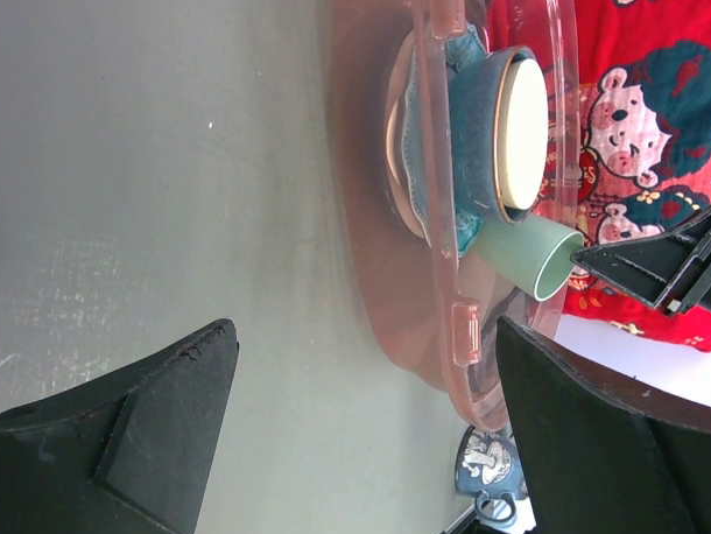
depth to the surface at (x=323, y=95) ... 0.323 m
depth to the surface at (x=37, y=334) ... 0.186 m
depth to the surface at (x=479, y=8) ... 0.493 m
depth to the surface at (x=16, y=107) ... 0.176 m
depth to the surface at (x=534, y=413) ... 0.112 m
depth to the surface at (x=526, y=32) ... 0.495 m
